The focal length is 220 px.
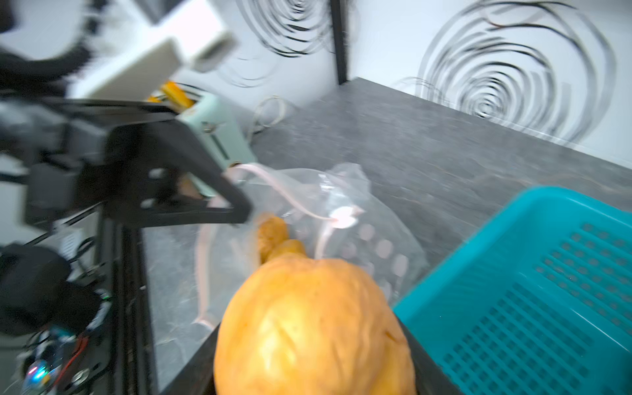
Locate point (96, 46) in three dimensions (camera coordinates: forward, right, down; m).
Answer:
(0.126, -0.122, -0.080)

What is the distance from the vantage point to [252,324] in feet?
0.197

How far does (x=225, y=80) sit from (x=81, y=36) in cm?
49.1

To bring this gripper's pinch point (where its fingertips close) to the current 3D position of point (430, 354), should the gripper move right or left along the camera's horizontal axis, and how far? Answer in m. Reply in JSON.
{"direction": "right", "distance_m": 0.131}

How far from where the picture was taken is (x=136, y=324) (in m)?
0.345

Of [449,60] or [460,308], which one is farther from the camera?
[449,60]

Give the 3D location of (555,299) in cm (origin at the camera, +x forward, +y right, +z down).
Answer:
(24.8, 27.7, 10.8)

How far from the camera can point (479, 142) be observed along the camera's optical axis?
427 mm

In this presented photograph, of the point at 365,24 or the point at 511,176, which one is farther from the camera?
the point at 365,24

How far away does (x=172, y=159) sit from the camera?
13.3cm

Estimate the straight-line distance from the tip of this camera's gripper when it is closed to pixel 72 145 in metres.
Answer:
0.133

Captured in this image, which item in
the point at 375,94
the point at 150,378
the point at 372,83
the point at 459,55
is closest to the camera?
the point at 150,378

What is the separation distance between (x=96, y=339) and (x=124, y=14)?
0.412 m

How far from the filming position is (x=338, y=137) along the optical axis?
1.737 ft

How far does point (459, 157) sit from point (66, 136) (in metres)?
0.503

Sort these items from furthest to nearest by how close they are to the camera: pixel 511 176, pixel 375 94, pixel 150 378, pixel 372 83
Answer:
pixel 372 83
pixel 375 94
pixel 511 176
pixel 150 378

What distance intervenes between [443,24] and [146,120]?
0.573 meters

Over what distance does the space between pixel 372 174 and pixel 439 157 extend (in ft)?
0.436

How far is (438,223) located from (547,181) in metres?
0.187

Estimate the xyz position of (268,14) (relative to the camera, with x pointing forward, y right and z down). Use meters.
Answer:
(0.551, -0.105, -0.424)

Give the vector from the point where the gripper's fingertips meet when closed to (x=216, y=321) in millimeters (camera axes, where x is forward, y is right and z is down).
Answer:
(73, -72, 38)

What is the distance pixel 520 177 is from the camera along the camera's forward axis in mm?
360

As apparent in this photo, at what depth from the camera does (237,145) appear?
43.8cm

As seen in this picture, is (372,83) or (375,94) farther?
(372,83)

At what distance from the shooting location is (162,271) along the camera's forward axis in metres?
0.388

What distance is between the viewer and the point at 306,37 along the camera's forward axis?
24.73 inches

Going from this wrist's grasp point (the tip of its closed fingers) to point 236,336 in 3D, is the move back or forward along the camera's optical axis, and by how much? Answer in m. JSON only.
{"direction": "back", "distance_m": 0.034}
